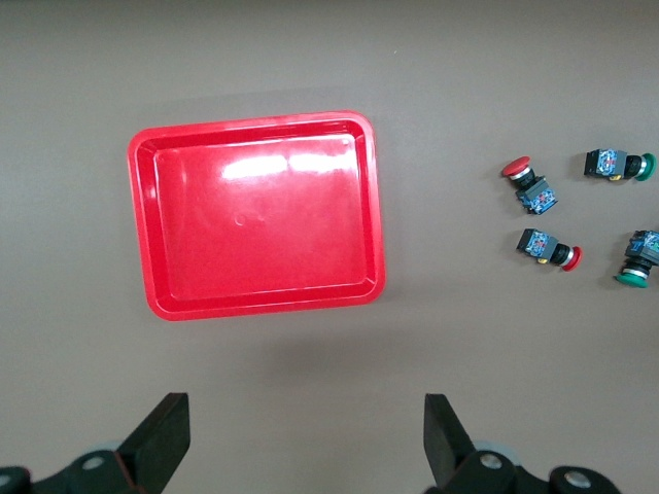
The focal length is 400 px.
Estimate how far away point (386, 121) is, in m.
0.559
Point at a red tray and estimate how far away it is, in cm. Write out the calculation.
Position in the image: (257, 211)
Opposite edges: (137, 226), (378, 205)
Apparent size = sqrt((378 - 137)^2 + (226 - 205)^2) = 242 px
Actual size: about 32.9 cm
Depth = focal length * actual size / apparent size = 400 * 32.9 / 242 = 54.4 cm
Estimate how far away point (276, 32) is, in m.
0.545
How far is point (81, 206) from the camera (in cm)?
56.6
